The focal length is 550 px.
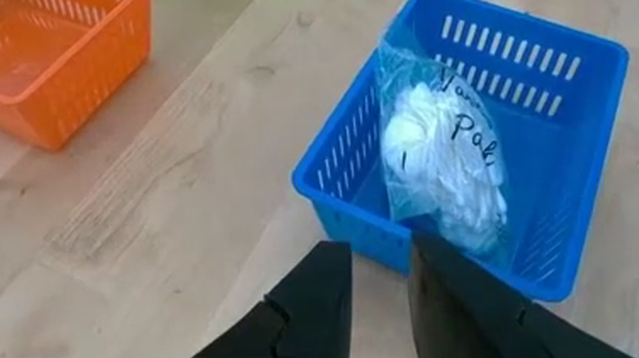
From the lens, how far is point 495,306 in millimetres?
75

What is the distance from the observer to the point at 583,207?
0.686 ft

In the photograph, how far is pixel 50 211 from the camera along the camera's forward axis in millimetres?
278

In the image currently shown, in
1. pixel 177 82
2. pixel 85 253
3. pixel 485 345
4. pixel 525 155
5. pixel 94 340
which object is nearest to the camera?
pixel 485 345

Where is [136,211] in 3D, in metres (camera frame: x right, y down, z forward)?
(-0.092, 0.016, 0.278)

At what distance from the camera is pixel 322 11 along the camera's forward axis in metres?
0.368

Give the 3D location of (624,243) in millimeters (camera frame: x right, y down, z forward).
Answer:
(149, 31, 268)

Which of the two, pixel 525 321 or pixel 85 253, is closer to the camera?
pixel 525 321

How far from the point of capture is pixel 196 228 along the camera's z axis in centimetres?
27.3

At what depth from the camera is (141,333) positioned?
9.58 inches

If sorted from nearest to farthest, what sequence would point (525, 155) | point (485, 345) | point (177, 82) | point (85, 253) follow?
point (485, 345)
point (85, 253)
point (525, 155)
point (177, 82)

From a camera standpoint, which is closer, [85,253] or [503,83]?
[85,253]

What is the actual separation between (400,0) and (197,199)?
20.1 centimetres

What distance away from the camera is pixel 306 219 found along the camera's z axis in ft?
0.906

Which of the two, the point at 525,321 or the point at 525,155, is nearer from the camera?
the point at 525,321

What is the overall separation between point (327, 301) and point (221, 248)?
0.648 ft

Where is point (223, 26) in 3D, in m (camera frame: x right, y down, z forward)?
(-0.063, -0.101, 0.359)

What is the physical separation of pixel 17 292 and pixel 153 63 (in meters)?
0.154

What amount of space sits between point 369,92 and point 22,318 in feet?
0.611

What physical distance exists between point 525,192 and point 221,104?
0.574 ft

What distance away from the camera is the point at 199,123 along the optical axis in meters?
0.312

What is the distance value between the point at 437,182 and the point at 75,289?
0.170 m

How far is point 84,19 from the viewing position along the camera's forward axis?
13.61 inches
